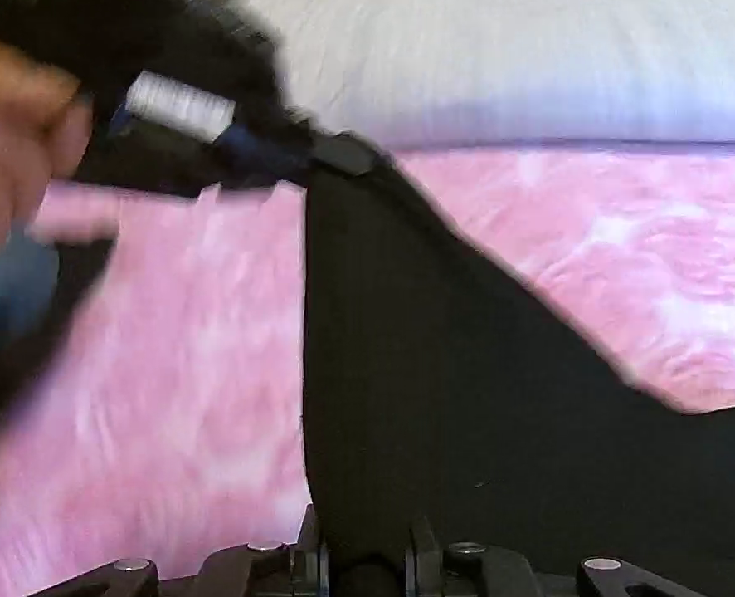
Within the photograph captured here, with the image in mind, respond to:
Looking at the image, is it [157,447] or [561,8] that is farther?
[561,8]

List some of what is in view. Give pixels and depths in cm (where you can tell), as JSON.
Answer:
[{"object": "black garment", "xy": [494, 367]}, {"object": "white striped duvet", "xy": [618, 43], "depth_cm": 67.9}]

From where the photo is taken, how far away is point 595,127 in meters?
0.699

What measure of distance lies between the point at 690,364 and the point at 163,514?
386mm

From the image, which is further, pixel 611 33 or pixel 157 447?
pixel 611 33

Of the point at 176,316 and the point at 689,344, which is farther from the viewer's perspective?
the point at 176,316

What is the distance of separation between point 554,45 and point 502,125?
0.127 m

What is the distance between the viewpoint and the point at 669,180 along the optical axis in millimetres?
585

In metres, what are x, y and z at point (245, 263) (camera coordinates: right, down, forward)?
(-0.123, -0.036, 0.620)

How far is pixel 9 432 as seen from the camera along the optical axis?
0.500m

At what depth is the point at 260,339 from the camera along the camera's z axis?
1.706ft

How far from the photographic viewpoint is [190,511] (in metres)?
0.392

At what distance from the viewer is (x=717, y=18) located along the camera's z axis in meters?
0.645

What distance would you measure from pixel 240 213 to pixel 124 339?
0.707 feet

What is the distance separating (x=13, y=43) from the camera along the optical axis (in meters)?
0.187

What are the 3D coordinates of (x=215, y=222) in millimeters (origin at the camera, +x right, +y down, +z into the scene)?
(-175, -90, 707)

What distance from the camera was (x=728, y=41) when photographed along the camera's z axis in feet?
2.044

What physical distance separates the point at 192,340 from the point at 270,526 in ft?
0.732
